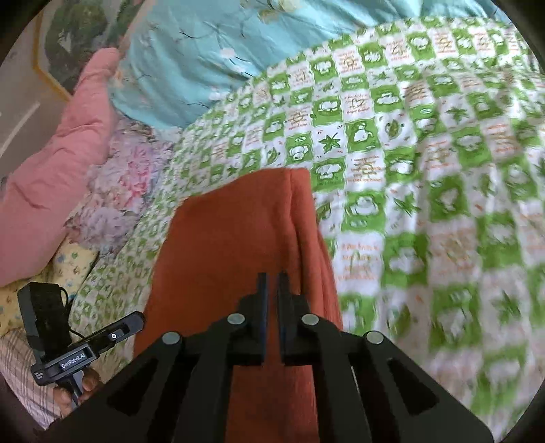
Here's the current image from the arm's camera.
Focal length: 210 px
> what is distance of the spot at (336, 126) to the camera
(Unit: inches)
Its depth is about 8.8 in.
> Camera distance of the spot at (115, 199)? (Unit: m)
Around 0.462 m.
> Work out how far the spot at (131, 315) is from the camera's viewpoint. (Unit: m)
That's 0.174 m.
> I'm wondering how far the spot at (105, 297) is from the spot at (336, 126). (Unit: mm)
Looks like 626 mm.
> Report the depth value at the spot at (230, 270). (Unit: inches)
6.6 in from the camera.
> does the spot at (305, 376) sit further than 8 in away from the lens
No.
